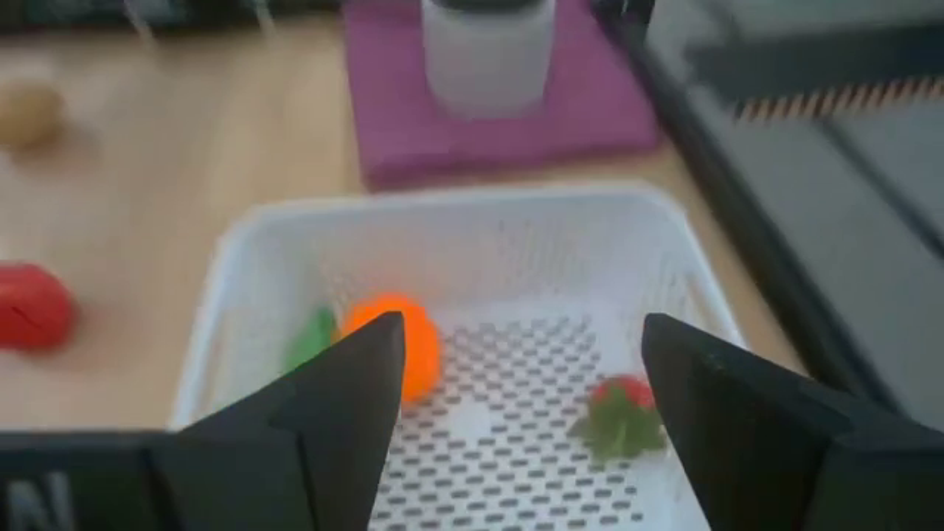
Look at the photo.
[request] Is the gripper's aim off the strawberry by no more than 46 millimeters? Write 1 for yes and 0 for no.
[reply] 0
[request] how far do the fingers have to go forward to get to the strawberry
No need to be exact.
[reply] about 95 millimeters
